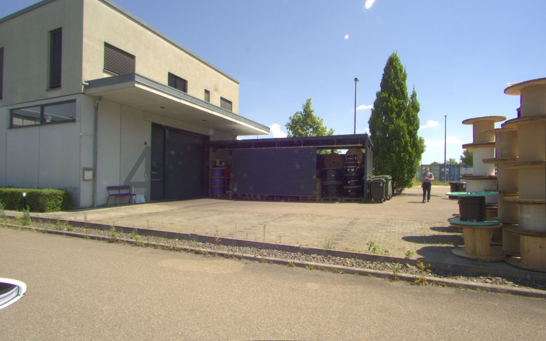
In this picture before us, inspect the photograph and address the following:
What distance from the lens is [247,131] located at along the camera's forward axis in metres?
20.5

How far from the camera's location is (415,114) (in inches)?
721

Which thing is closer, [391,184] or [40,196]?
[40,196]

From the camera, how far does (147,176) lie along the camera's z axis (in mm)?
14895

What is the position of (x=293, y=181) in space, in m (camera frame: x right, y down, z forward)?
(1.19, 0.31, 16.46)

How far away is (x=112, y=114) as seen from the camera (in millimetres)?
13060

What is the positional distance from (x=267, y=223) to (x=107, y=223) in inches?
180

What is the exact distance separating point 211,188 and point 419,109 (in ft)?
49.8

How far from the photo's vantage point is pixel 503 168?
17.1 feet

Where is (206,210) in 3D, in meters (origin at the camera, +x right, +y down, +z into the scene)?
(-2.79, 1.40, 11.65)

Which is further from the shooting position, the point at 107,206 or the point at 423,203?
the point at 423,203

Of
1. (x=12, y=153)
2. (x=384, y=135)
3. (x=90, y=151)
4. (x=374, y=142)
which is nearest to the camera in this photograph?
(x=90, y=151)

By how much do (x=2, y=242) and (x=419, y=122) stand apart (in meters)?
20.4

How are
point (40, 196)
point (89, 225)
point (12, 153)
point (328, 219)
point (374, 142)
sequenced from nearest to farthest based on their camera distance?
1. point (89, 225)
2. point (328, 219)
3. point (40, 196)
4. point (12, 153)
5. point (374, 142)

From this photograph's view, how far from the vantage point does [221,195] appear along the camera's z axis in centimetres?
1941

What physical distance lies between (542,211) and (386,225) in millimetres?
4116

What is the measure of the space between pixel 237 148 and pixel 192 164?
411 centimetres

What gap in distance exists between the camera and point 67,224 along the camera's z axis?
843cm

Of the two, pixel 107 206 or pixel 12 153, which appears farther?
pixel 12 153

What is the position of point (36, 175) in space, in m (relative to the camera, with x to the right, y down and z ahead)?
(-11.21, -0.03, 13.20)

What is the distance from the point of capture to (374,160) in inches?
753

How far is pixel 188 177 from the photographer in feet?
60.3

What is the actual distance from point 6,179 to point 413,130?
23.3m
